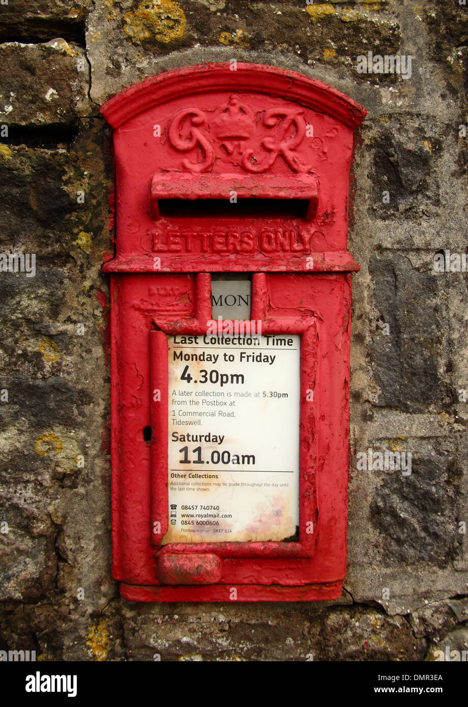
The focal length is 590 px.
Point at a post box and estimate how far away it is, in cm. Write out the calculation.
Location: (224, 371)
Edges: (228, 600), (232, 61)
Size in pixels = √((232 − 228)² + (600 − 61)²) = 539 px
Real size ≈ 49.6 cm
Distance = focal length × real size ÷ size in pixels = 590 × 49.6 ÷ 539 = 54.3 cm
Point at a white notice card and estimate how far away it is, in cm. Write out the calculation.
Location: (233, 438)
Edges: (230, 541), (236, 335)
Size in pixels = √((236 − 230)² + (541 − 335)²) = 206 px
Real size ≈ 19.2 cm
Distance = focal length × real size ÷ size in pixels = 590 × 19.2 ÷ 206 = 55.0 cm
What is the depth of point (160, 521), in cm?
54.1
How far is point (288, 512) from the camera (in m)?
0.548
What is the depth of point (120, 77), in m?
0.564
